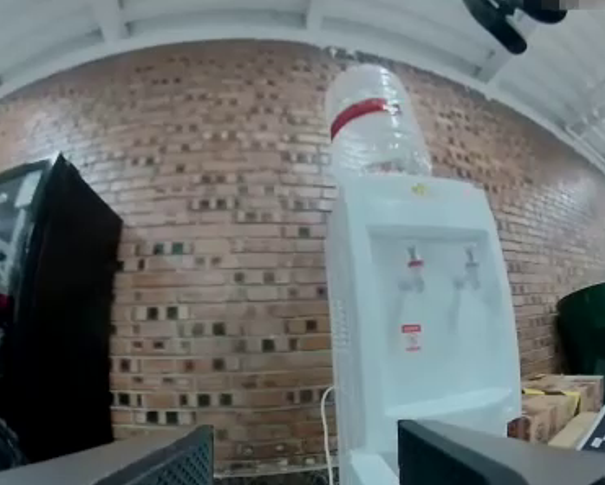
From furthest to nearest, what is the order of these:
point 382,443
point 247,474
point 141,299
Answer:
point 141,299, point 247,474, point 382,443

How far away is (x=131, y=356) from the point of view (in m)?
0.690

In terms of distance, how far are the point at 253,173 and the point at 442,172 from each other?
0.965m

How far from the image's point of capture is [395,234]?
0.391 m

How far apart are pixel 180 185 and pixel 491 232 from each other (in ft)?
3.419

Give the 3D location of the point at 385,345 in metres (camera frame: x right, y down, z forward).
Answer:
(0.128, 0.153, 0.338)

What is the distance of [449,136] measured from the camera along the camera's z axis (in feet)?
4.530

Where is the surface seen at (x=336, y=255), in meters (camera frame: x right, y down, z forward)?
(0.069, 0.025, 0.496)

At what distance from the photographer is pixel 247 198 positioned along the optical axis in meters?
0.987

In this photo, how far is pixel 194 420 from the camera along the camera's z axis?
25.07 inches

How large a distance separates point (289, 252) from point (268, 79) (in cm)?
103.3

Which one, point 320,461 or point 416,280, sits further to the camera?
point 320,461

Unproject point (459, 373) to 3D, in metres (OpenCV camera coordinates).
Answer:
(0.262, 0.203, 0.322)

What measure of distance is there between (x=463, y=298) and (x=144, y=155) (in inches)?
49.87

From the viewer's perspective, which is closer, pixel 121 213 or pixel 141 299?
pixel 141 299

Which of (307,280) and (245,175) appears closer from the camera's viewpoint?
(307,280)

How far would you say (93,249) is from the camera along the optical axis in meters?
0.663

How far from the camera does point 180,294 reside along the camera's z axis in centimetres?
80.2

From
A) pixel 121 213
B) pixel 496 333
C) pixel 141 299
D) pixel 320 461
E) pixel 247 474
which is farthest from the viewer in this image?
pixel 121 213

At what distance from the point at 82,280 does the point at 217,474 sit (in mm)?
763

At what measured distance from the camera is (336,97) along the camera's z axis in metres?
0.664

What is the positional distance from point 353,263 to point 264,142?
3.011 ft

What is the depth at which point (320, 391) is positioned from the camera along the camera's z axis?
731 millimetres
